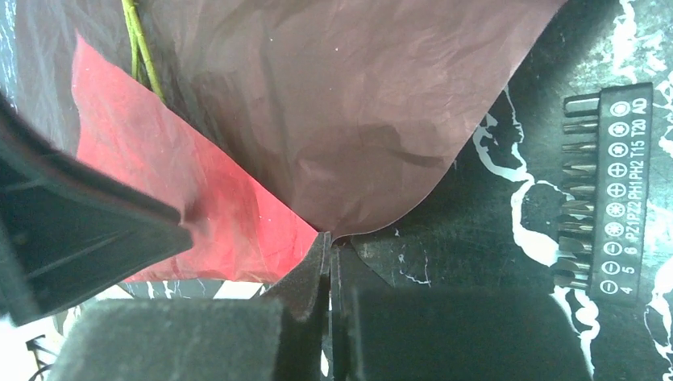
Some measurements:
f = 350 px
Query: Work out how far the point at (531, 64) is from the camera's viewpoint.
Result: 13.6 centimeters
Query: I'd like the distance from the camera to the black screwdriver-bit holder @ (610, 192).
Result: 12.1 centimeters
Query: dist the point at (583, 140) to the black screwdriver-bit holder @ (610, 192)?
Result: 2.1 centimeters
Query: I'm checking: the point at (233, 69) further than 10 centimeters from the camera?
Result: Yes
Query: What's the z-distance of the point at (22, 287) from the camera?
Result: 14.8 centimeters
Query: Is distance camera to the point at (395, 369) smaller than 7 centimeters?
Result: Yes
